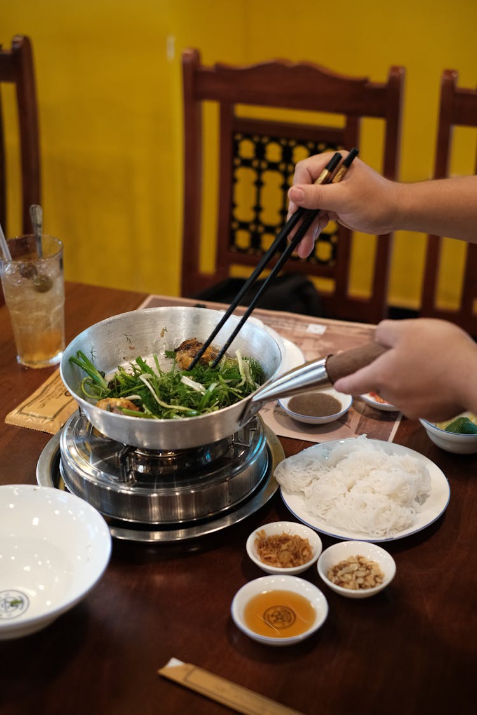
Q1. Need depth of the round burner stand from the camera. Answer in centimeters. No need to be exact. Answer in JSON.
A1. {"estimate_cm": 108}

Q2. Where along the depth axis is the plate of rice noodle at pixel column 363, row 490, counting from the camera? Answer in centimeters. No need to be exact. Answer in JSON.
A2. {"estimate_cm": 109}

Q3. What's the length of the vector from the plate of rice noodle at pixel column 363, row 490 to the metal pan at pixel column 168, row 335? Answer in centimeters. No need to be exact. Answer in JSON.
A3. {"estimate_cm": 28}

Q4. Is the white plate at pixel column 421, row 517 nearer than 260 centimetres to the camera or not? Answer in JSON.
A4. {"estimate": true}

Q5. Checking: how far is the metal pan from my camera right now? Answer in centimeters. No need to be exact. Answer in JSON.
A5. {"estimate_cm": 123}

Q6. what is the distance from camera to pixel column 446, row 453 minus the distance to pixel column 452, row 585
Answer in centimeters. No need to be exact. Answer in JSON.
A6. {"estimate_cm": 17}

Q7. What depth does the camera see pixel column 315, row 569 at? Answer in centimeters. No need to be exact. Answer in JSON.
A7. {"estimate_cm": 105}

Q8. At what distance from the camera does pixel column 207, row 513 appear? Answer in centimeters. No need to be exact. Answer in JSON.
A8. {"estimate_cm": 108}

